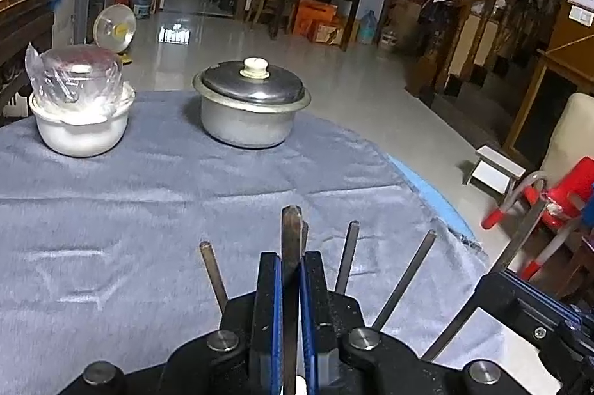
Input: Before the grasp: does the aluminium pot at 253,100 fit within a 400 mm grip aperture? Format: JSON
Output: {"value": true}
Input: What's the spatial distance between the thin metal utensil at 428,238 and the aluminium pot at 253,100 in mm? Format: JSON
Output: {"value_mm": 492}
